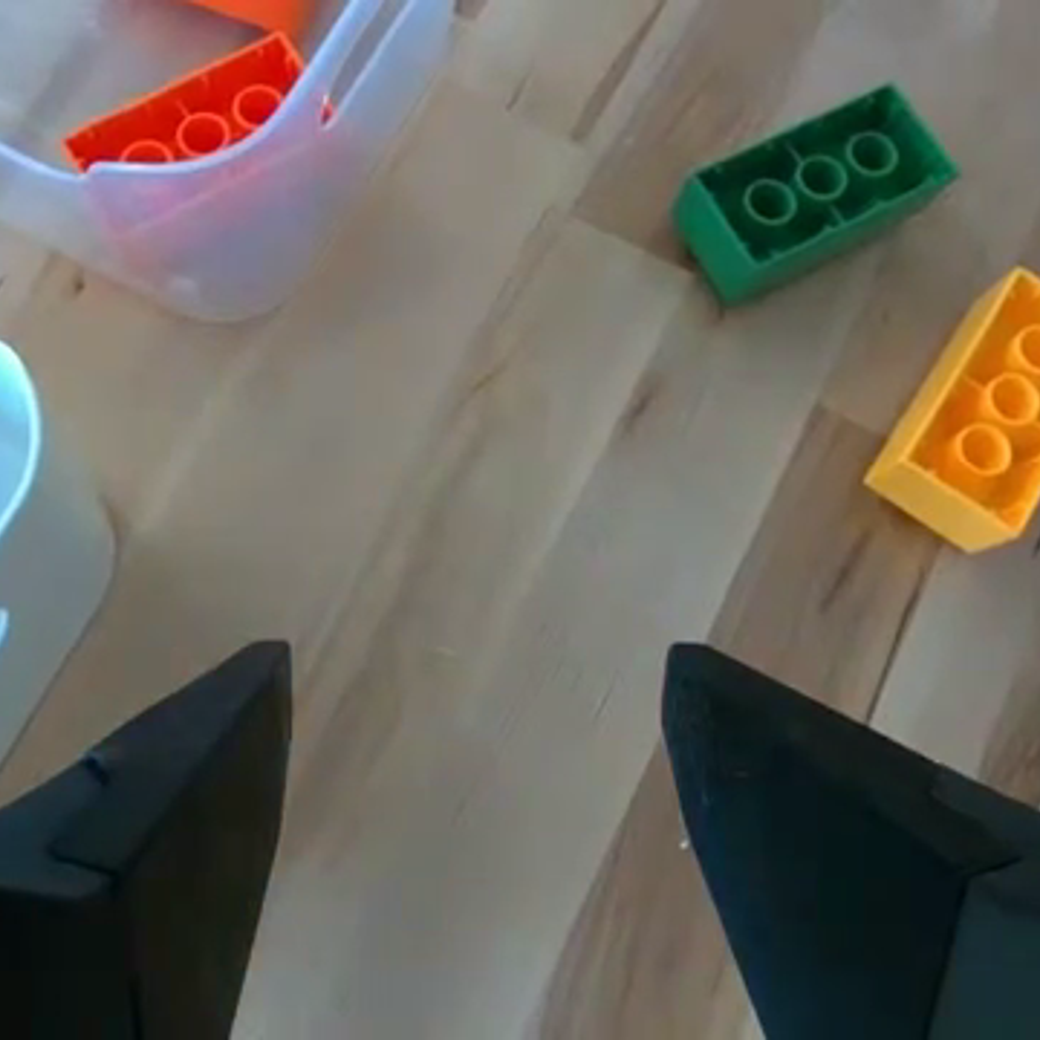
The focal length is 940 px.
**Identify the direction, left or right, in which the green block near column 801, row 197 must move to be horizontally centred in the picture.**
left

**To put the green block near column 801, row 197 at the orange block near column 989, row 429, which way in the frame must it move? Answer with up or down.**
down

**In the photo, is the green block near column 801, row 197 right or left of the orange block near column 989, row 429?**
left

